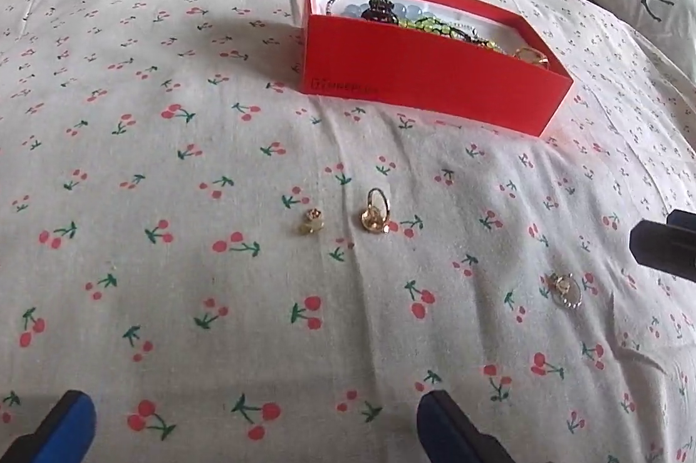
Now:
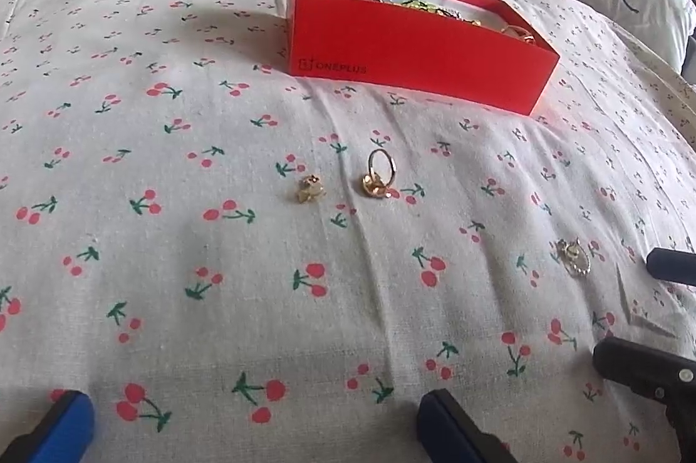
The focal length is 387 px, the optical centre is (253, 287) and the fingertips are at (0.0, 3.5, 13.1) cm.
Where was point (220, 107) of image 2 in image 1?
[232, 133]
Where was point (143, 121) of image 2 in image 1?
[157, 145]
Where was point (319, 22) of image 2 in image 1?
[331, 43]
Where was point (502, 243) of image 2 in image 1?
[492, 278]
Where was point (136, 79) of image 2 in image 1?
[151, 97]
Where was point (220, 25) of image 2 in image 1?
[235, 37]
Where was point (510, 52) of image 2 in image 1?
[523, 76]
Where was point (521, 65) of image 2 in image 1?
[533, 89]
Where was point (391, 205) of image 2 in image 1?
[388, 238]
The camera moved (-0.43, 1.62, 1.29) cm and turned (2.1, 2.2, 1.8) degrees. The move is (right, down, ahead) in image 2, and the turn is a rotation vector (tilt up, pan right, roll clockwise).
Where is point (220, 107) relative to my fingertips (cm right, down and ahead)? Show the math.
In image 1: (232, 133)
Lens distortion: too large to triangulate
Depth by eye ≈ 17.0 cm
Right of the camera ≈ -1.6 cm
Down from the camera ≈ -8.6 cm
Offset = (right, down, depth) − fingertips = (-1.6, -8.6, 17.0) − (0.0, 3.5, 13.1) = (-1.6, -12.1, 3.9) cm
Between the fingers? no
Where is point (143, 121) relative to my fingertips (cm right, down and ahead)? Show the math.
In image 1: (157, 145)
Lens distortion: too large to triangulate
Depth by eye ≈ 16.6 cm
Right of the camera ≈ -5.2 cm
Down from the camera ≈ -7.9 cm
Offset = (right, down, depth) − fingertips = (-5.2, -7.9, 16.6) − (0.0, 3.5, 13.1) = (-5.2, -11.4, 3.5) cm
Between the fingers? no
